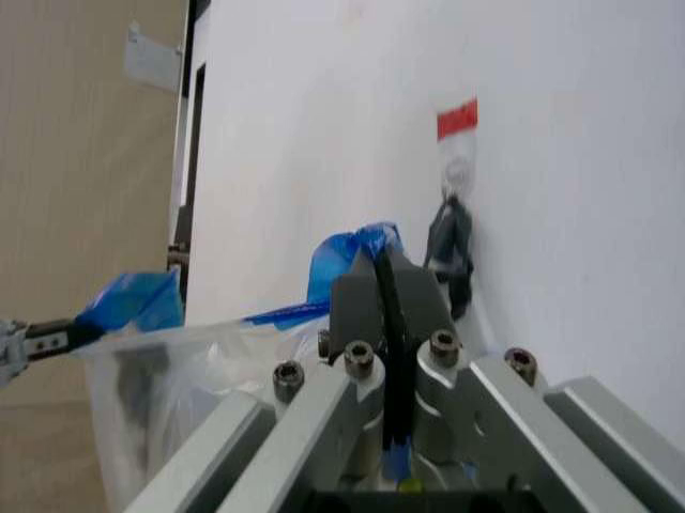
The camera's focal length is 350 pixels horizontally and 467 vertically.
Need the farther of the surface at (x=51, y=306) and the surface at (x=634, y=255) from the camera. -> the surface at (x=51, y=306)
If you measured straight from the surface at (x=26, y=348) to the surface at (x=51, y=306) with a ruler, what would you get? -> 6.5 ft
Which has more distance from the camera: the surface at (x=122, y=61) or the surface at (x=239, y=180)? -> the surface at (x=122, y=61)
